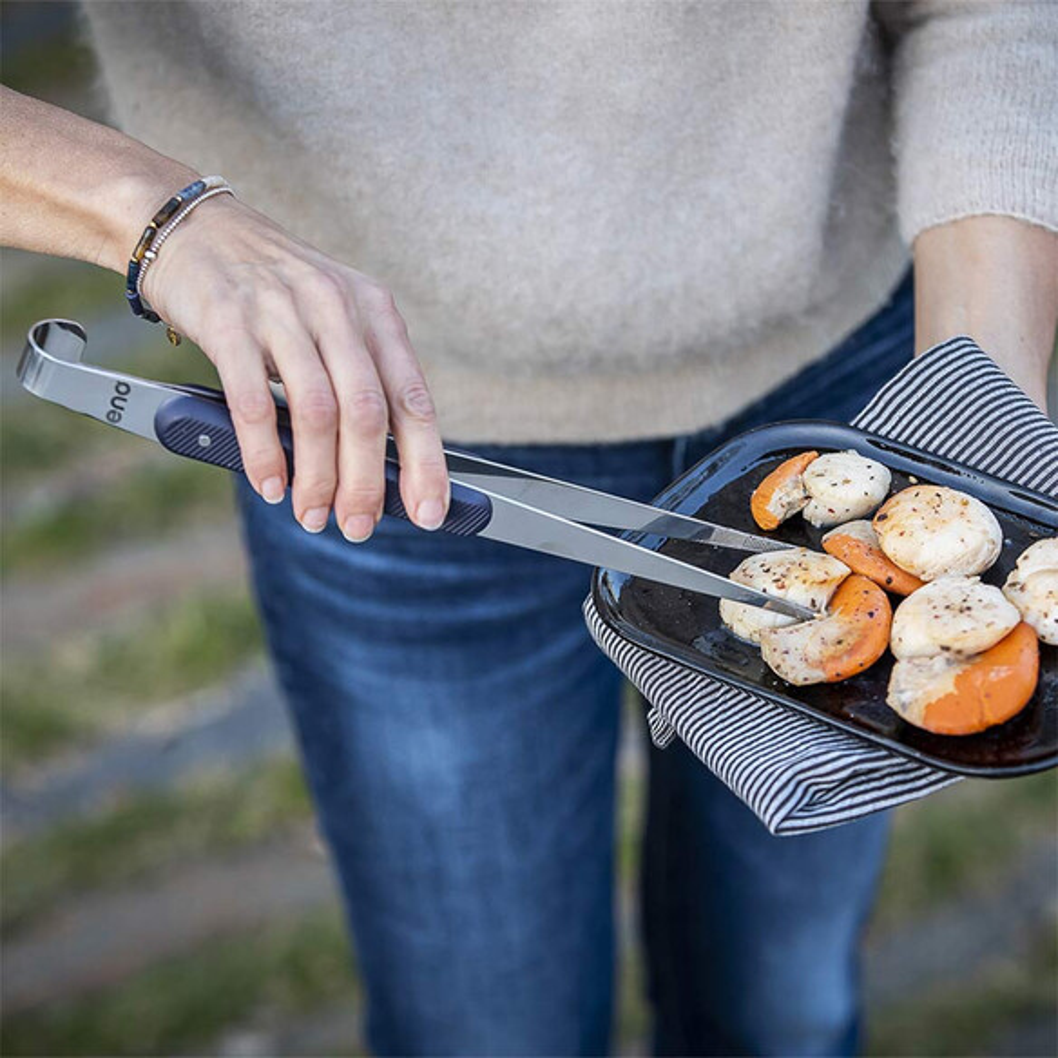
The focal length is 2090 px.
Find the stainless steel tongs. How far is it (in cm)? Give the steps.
Position in the image: (470, 477)
Edge pixels: (19, 363), (812, 613)
Apparent size = sqrt((812 - 19)^2 + (613 - 363)^2) = 831 px
Actual size: about 34.3 cm
Depth = focal length * actual size / apparent size = 2090 * 34.3 / 831 = 86.3 cm
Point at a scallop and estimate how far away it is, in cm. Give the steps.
Position in the image: (968, 685)
Edge pixels: (890, 707), (1038, 665)
Apparent size = sqrt((1038 - 890)^2 + (707 - 665)^2) = 154 px
Actual size: about 6.2 cm
Depth = focal length * actual size / apparent size = 2090 * 6.2 / 154 = 84.1 cm
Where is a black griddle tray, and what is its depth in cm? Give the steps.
Position in the image: (861, 692)
Edge pixels: (629, 533), (1057, 692)
Apparent size = sqrt((1057 - 629)^2 + (692 - 533)^2) = 457 px
Actual size: about 19.7 cm
Depth = focal length * actual size / apparent size = 2090 * 19.7 / 457 = 90.1 cm
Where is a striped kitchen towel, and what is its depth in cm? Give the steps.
Position in the image: (796, 741)
Edge pixels: (734, 792), (999, 372)
Apparent size = sqrt((999 - 734)^2 + (792 - 372)^2) = 497 px
Actual size: about 20.7 cm
Depth = focal length * actual size / apparent size = 2090 * 20.7 / 497 = 87.0 cm
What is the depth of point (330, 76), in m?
0.96
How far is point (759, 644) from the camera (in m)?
0.89
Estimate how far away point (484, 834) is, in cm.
116.0
